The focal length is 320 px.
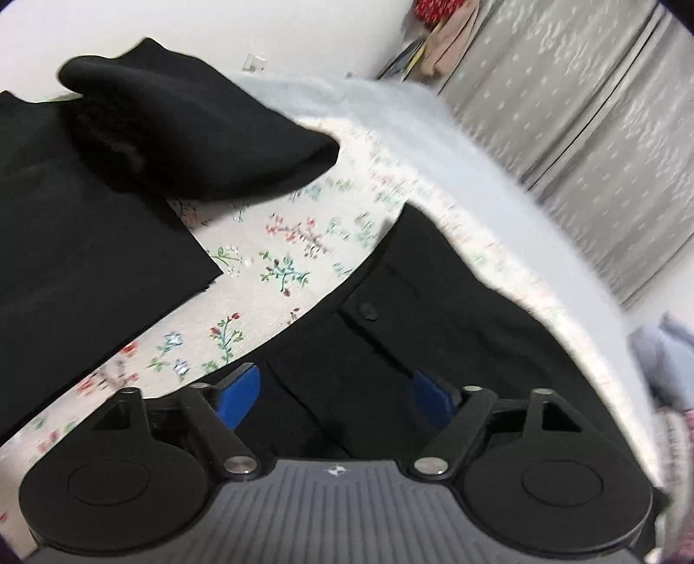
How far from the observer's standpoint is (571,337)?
0.475m

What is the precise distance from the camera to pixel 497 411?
0.082 meters

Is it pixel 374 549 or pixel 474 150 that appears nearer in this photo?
pixel 374 549

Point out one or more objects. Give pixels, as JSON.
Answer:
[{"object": "curtain", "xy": [607, 143]}]

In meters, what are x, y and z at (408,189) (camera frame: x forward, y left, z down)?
(0.465, -0.107, -0.160)

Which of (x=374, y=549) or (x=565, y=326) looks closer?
(x=374, y=549)

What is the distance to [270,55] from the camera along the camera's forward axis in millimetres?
1113

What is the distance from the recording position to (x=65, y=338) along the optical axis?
0.427 ft

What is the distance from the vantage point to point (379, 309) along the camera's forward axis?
0.804ft

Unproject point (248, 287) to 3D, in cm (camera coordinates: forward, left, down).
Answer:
(23.6, 6.8, -0.5)

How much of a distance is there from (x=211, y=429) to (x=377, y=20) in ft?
6.839

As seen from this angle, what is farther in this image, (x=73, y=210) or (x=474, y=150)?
(x=474, y=150)

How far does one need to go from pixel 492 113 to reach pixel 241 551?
2.340 meters

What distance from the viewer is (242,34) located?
909 millimetres

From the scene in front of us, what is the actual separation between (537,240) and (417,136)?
40.0cm

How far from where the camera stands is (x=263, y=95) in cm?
43.6

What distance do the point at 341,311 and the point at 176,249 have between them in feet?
0.419

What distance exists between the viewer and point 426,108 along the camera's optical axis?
97.5 centimetres
